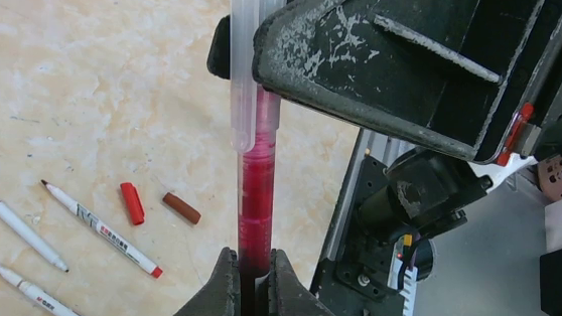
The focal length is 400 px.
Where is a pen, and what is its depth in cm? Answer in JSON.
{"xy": [75, 207], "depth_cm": 34.8}
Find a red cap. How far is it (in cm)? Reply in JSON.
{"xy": [131, 197], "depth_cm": 37.3}
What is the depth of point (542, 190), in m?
0.723
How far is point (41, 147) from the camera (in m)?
0.364
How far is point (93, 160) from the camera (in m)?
0.381
